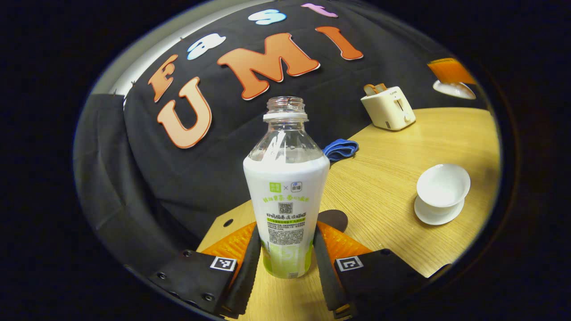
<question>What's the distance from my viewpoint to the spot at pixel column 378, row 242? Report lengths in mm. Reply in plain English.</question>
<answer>It's roughly 132 mm from the lens.</answer>
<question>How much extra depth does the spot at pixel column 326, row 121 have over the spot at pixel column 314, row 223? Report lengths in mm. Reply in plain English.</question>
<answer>422 mm farther.</answer>
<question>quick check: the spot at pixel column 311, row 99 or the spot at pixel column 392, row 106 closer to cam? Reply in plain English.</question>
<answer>The spot at pixel column 392, row 106 is nearer.</answer>
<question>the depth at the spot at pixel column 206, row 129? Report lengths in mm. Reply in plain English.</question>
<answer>Somewhere near 478 mm.</answer>
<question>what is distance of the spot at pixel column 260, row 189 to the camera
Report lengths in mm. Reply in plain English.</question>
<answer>It's 82 mm away.</answer>
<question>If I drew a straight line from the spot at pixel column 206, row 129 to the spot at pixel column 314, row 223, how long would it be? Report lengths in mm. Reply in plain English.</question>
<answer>~537 mm</answer>
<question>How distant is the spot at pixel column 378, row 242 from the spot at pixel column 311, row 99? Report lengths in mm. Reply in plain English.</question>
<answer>Around 530 mm, point to point.</answer>
